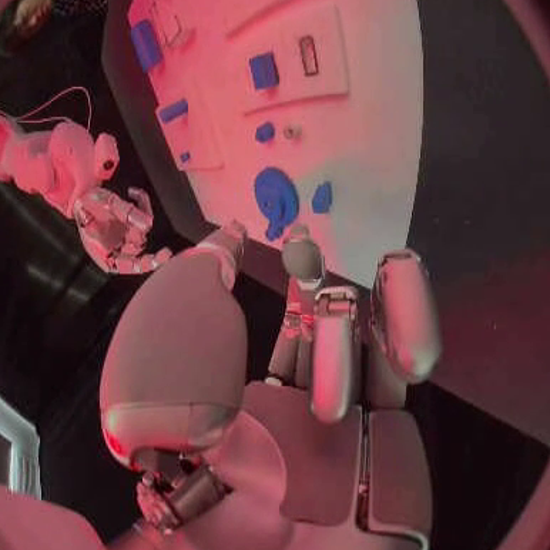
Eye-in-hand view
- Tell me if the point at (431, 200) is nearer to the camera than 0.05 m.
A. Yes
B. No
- B
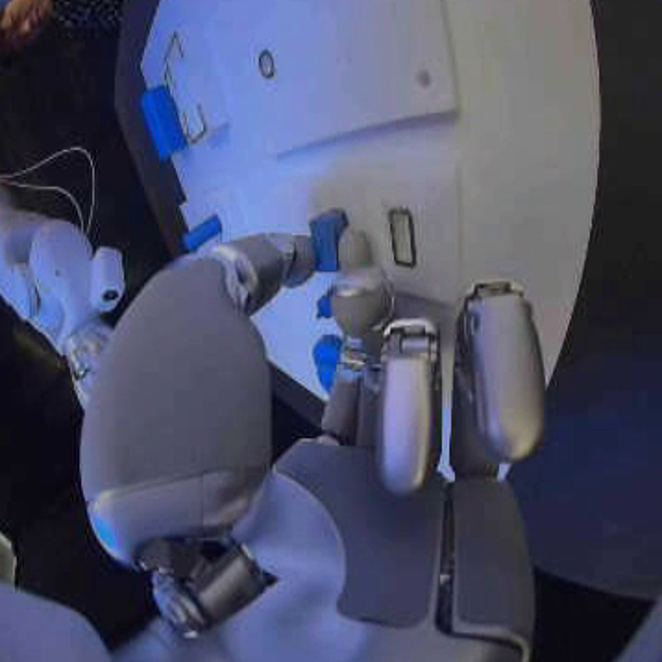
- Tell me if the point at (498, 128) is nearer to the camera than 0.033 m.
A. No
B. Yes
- A
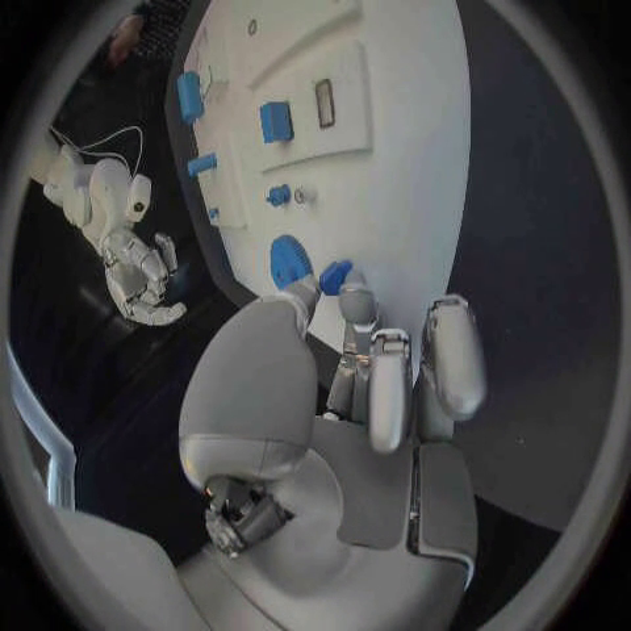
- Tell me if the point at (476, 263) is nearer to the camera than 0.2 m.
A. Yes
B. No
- A
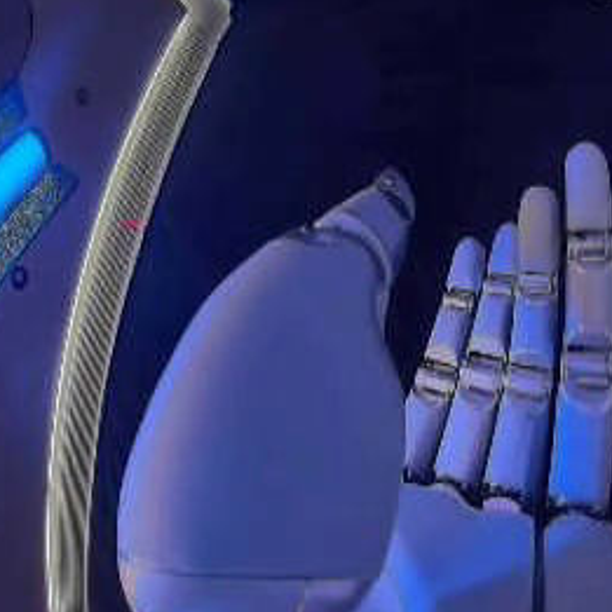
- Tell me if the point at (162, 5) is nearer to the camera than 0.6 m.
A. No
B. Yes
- A
